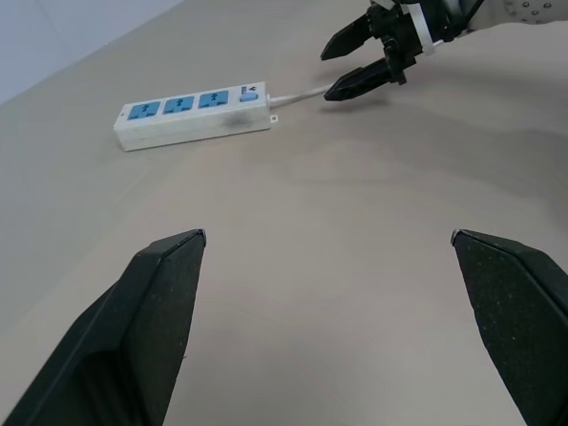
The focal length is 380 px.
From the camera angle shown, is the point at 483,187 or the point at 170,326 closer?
the point at 170,326

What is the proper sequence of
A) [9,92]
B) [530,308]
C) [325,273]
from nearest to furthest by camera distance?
[530,308], [325,273], [9,92]

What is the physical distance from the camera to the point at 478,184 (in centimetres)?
31.5

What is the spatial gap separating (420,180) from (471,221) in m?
0.058

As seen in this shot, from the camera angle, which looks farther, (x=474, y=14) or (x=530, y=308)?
(x=474, y=14)

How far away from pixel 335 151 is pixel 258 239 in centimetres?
12.7

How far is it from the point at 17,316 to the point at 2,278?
50mm

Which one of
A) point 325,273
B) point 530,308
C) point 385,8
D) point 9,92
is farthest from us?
point 9,92

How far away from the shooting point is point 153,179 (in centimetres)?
38.0

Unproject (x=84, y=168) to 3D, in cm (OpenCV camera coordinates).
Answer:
(-21.7, -4.9, 41.2)

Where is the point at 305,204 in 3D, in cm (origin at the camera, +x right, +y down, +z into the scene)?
(1.9, -0.7, 32.5)

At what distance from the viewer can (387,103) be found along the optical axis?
41.7 cm

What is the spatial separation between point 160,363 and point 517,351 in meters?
0.070

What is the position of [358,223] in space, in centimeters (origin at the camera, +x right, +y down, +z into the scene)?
(6.0, 0.9, 30.3)

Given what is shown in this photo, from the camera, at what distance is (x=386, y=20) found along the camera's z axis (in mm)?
358

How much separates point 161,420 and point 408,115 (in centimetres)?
39.0

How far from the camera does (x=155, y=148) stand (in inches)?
16.53

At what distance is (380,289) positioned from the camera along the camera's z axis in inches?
10.16

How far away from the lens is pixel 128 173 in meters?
0.394

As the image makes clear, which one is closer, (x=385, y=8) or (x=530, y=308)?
(x=530, y=308)

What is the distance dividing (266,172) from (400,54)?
0.572 feet

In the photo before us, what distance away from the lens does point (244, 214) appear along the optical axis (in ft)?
1.071

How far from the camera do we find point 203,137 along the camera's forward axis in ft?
1.349
